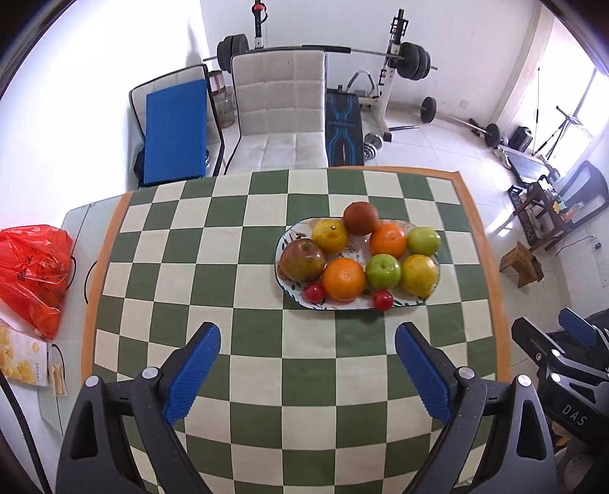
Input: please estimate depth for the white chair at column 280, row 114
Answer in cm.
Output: about 90.4 cm
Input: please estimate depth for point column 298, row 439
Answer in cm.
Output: about 26.6 cm
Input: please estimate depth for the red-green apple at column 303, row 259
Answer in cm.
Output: about 31.6 cm
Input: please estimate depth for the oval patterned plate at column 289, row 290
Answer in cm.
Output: about 33.9 cm
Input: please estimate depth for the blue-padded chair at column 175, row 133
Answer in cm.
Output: about 74.5 cm
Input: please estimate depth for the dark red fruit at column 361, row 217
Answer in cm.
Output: about 34.3 cm
